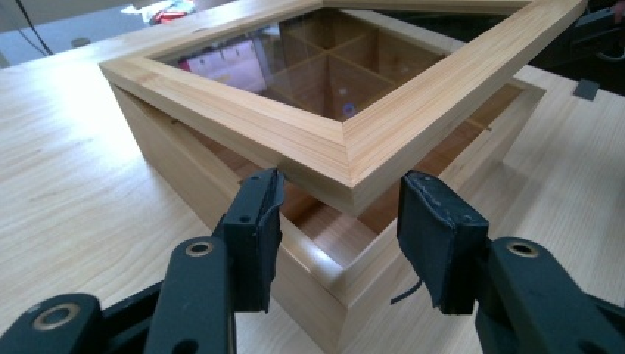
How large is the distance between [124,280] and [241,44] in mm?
204

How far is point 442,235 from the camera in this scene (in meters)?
0.072

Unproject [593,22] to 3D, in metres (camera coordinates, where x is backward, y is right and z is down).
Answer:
(-0.188, 0.166, -0.091)

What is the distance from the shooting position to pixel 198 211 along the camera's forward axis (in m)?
0.226

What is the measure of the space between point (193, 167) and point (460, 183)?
0.478 feet

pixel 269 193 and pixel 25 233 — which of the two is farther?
pixel 25 233

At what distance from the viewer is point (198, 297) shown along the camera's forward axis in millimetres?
55

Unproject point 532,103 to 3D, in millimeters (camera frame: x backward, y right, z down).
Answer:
(-223, 155, -51)

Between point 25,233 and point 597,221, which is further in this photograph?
point 597,221

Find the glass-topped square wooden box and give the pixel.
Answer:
(347, 140)

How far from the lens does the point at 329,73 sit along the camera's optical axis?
0.273 meters

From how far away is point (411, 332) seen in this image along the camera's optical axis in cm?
18.8

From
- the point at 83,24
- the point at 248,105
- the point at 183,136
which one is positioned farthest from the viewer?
the point at 83,24

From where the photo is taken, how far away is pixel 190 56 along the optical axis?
25.0 centimetres

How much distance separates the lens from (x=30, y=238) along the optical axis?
0.223 meters

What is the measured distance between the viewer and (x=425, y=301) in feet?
0.659

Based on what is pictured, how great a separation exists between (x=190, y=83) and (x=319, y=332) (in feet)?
0.491
